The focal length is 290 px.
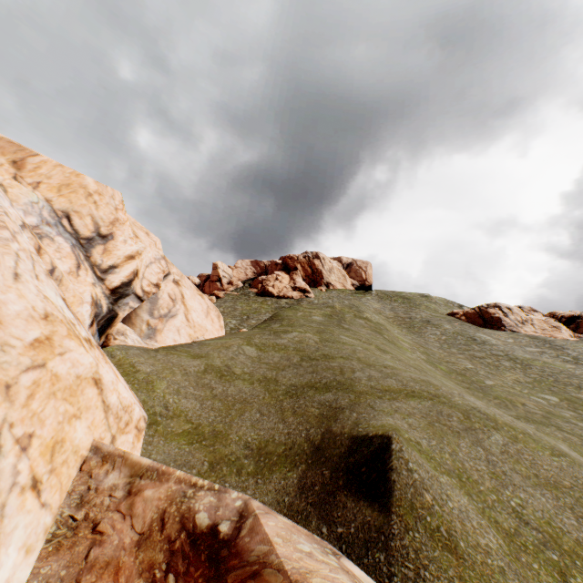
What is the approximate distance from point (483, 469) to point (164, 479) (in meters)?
6.65

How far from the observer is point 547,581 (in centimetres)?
452

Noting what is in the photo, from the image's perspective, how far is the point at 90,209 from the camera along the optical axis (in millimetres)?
11297

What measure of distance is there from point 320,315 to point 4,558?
970 inches

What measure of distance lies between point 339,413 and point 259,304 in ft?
160

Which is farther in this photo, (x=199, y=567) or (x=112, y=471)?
(x=112, y=471)

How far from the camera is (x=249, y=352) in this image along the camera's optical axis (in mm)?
14023

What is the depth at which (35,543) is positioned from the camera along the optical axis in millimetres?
3994

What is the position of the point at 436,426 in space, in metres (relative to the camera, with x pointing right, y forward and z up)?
(3.76, 7.54, -3.50)

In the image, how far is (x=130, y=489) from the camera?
496 cm

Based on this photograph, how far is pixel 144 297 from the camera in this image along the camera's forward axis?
13.7 metres

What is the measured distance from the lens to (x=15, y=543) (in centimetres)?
369

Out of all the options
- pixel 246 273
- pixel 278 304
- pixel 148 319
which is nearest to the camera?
pixel 148 319

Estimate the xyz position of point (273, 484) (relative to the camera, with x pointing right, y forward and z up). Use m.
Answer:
(-0.39, 6.42, -4.24)

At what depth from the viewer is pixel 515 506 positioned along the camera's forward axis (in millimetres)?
5754

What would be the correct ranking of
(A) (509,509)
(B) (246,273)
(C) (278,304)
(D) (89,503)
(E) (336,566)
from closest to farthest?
(E) (336,566) < (D) (89,503) < (A) (509,509) < (C) (278,304) < (B) (246,273)

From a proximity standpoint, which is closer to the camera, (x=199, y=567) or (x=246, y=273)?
(x=199, y=567)

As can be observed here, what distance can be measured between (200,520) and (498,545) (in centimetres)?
480

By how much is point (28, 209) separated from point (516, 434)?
624 inches

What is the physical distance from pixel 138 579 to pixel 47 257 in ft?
26.5

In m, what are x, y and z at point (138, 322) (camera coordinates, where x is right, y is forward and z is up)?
(-7.84, 14.90, -1.56)

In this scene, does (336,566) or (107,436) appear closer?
(336,566)

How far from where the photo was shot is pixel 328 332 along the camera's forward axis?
64.2ft
